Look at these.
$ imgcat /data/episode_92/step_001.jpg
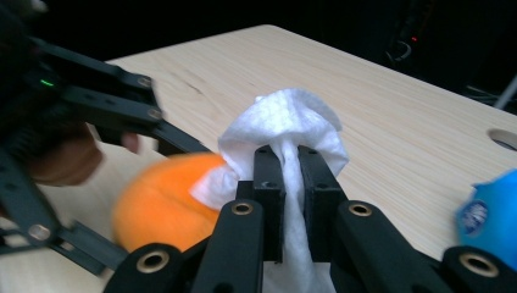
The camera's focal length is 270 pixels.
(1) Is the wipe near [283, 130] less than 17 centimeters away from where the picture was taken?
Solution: Yes
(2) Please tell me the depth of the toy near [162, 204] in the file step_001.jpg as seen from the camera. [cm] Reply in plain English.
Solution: From where the picture was taken, the toy near [162, 204] in the file step_001.jpg is about 12.3 centimeters away.
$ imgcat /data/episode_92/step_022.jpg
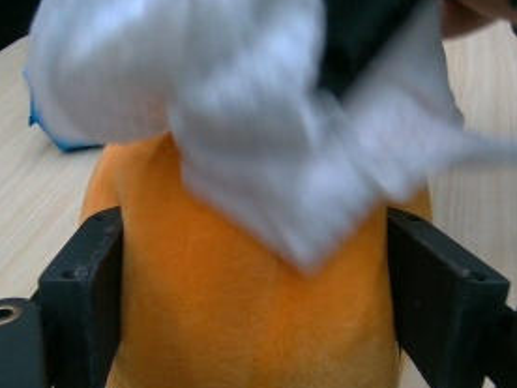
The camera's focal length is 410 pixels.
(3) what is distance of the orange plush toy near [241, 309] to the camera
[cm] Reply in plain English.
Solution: The picture puts the orange plush toy near [241, 309] at a depth of 7.3 centimeters.
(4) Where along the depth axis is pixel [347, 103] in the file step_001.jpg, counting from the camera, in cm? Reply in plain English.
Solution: The range from the camera to pixel [347, 103] in the file step_001.jpg is 40.4 centimeters.
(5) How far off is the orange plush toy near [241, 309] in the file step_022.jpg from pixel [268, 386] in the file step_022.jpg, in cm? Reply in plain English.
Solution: The distance of pixel [268, 386] in the file step_022.jpg from the orange plush toy near [241, 309] in the file step_022.jpg is about 1.5 centimeters.
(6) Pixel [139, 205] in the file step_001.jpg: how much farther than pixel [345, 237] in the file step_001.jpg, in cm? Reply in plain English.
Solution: Depth-wise, pixel [139, 205] in the file step_001.jpg exceeds pixel [345, 237] in the file step_001.jpg by 6.2 centimeters.
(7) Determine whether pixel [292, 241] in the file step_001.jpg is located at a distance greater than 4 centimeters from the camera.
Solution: Yes
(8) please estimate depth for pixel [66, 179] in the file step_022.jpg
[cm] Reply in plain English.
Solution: Relative to the camera, pixel [66, 179] in the file step_022.jpg sits at a depth of 28.6 centimeters.
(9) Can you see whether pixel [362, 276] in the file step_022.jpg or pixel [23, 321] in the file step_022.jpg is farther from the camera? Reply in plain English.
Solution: As for pixel [362, 276] in the file step_022.jpg and pixel [23, 321] in the file step_022.jpg, the farther away is pixel [362, 276] in the file step_022.jpg.
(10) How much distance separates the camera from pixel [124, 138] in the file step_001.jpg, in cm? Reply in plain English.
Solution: Pixel [124, 138] in the file step_001.jpg sits 16.8 centimeters from the camera.
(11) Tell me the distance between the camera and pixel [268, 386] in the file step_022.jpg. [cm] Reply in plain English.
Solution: The camera sees pixel [268, 386] in the file step_022.jpg at a depth of 7.3 centimeters.
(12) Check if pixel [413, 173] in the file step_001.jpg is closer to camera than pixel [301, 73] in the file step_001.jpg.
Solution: Yes
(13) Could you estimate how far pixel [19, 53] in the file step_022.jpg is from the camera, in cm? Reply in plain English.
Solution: The camera is separated from pixel [19, 53] in the file step_022.jpg by 51.0 centimeters.
